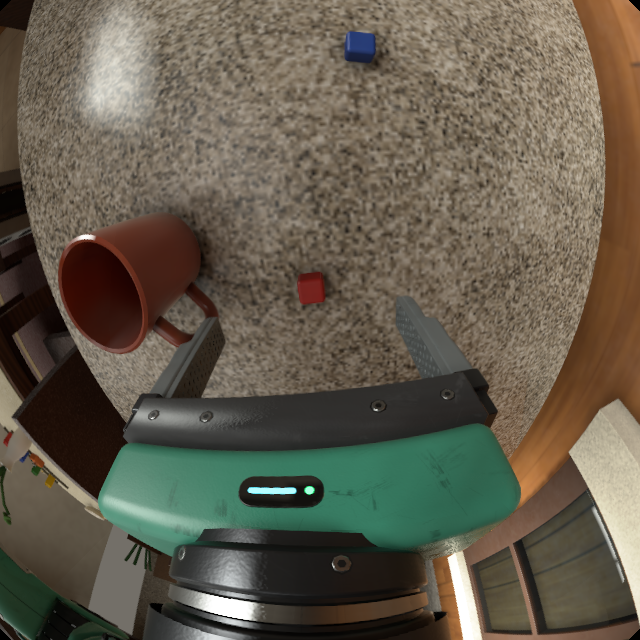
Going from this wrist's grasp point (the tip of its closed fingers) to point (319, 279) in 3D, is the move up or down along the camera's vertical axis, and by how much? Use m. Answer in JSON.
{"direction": "up", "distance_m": 0.030}

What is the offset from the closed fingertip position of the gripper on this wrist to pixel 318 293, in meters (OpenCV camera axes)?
(0.007, -0.020, 0.035)

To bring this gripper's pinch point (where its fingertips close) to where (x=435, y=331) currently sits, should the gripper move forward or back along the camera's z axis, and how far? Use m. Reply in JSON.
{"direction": "back", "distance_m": 0.046}

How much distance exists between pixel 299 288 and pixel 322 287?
17 millimetres

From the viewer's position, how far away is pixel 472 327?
240 millimetres

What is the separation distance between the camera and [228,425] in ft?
0.225

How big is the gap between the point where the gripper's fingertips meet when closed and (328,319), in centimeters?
7.1

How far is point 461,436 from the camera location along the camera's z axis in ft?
0.182

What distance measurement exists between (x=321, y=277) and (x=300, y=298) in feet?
0.074

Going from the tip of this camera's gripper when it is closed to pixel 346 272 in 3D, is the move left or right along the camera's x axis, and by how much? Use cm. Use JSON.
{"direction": "right", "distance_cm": 3.0}

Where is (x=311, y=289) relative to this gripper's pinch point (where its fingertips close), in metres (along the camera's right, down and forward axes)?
(0.002, -0.023, 0.033)

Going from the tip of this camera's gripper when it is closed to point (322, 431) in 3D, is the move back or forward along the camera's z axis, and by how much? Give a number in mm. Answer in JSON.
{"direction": "back", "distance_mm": 100}

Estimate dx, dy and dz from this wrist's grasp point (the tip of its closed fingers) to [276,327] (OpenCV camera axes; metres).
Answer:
(-0.031, 0.006, 0.073)

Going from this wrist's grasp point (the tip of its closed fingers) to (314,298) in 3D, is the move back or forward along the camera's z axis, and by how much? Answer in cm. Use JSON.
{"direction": "forward", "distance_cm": 3.7}

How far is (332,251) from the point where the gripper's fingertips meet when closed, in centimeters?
6.9

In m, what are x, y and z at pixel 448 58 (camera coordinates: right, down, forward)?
(0.100, -0.204, 0.120)

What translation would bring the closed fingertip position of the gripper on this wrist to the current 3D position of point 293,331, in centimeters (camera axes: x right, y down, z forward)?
(-1.6, 1.0, 7.5)

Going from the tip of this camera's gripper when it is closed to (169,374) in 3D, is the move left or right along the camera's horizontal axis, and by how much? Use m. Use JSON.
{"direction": "left", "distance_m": 0.063}

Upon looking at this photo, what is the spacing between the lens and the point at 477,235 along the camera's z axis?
0.195 metres

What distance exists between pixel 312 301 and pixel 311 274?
0.070ft
